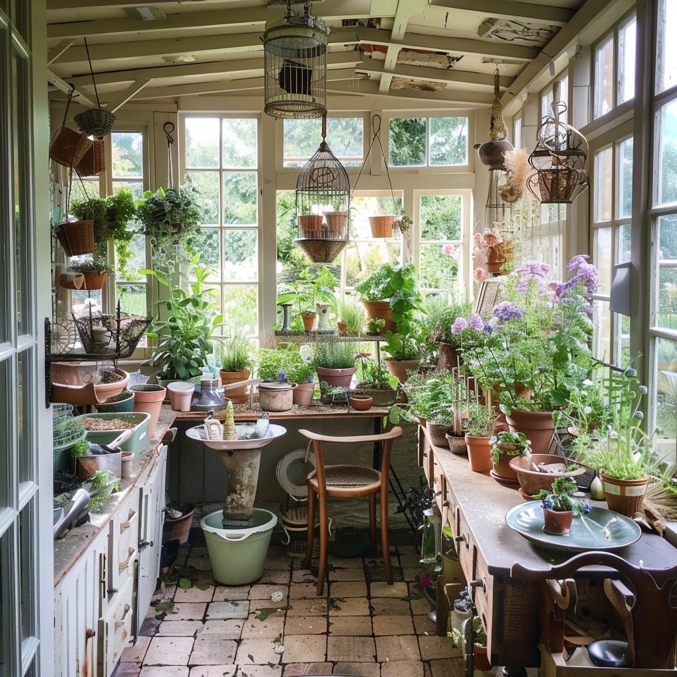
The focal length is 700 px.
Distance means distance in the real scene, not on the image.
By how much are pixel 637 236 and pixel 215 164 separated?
3.53 metres

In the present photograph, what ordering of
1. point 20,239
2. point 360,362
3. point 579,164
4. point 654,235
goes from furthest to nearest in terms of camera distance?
point 360,362
point 579,164
point 654,235
point 20,239

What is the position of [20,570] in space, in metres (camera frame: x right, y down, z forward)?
(-0.74, 0.54, 1.62)

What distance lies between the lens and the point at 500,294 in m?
4.13

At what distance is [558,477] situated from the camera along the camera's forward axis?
2385 millimetres

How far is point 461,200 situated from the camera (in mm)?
5406

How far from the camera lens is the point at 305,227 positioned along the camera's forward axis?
449cm

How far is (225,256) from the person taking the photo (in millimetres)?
5383

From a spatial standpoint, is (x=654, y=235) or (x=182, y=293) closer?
(x=654, y=235)

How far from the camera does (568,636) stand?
2.13 metres

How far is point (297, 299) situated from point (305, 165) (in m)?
1.02

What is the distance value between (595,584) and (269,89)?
395cm

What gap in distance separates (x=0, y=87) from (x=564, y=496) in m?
1.89

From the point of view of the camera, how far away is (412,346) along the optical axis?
16.1 feet

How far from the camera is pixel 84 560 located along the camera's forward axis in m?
2.35

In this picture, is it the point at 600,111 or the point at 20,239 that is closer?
the point at 20,239

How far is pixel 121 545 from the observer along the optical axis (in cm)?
292

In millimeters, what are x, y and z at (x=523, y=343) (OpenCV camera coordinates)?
(765, 21, 2877)

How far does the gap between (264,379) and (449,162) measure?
2.21 m

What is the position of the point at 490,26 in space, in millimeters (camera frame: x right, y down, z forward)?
(870, -1780, 3971)

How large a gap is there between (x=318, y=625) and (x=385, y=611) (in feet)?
1.31

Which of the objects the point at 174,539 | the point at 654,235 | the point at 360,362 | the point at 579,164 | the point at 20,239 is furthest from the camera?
the point at 360,362

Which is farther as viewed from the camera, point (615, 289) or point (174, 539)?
point (174, 539)
